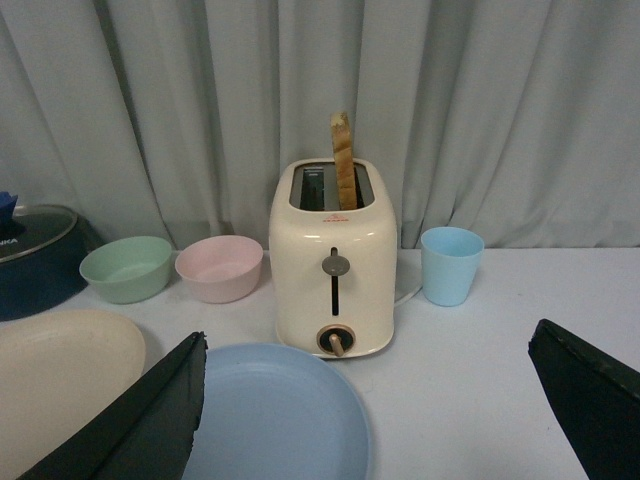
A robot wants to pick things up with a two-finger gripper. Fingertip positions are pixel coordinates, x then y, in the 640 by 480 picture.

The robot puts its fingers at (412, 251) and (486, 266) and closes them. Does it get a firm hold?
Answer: Yes

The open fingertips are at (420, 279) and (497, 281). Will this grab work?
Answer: No

